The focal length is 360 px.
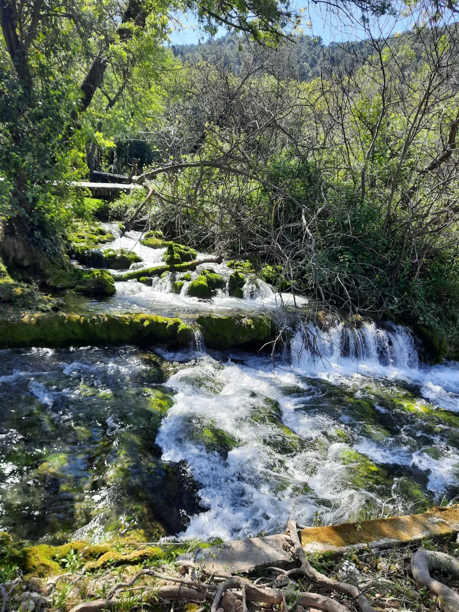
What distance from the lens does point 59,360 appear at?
239 inches

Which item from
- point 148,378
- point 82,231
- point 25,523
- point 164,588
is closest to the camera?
point 164,588

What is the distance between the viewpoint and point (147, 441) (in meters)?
4.49

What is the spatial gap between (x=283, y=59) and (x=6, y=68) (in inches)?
348

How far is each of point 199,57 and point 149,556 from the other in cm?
2326

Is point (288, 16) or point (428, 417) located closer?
point (288, 16)

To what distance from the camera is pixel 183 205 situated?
4471mm

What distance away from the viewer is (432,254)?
841cm

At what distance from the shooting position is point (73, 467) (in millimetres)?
3961

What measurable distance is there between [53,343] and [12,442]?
252 cm

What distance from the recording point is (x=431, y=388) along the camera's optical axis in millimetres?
7499

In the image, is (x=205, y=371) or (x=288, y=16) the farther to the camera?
(x=205, y=371)

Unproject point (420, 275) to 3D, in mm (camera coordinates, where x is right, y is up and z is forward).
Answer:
(4616, 725, 8685)

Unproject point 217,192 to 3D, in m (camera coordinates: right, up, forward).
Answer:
(-0.21, 1.89, 6.08)

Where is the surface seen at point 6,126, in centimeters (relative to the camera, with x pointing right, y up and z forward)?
(-383, 309, 630)

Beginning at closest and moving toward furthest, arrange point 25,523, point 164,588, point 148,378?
point 164,588
point 25,523
point 148,378

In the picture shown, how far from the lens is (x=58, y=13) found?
6.50 metres

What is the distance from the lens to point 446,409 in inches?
263

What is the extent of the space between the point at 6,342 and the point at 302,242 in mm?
5229

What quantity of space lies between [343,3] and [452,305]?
7.37 m

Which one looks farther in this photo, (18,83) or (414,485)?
(18,83)

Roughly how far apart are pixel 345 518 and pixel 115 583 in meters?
2.68

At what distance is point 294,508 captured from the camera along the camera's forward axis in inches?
147
